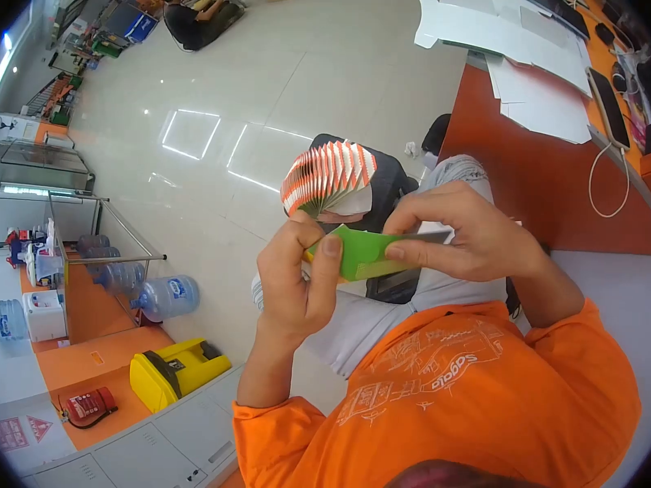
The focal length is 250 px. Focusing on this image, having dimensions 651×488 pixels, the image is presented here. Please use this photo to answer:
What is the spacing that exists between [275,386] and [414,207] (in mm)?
273

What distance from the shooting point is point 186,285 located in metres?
1.348

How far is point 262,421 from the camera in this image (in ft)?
0.877

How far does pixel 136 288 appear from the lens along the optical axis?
149.0cm

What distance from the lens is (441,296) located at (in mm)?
518

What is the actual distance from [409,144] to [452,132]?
589 mm

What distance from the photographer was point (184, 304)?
4.340 ft

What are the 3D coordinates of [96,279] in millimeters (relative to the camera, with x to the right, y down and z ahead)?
(-1731, 266, 1269)

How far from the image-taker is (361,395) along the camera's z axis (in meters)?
0.294

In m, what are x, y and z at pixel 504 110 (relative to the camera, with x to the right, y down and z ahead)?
(0.241, -0.180, 0.234)

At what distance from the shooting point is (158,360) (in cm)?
89.3

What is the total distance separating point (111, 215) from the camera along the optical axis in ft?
6.020

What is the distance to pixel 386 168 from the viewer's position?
0.667 m

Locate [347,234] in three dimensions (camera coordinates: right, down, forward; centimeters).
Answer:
(1.7, -0.7, 19.4)

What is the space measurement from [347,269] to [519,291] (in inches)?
8.78
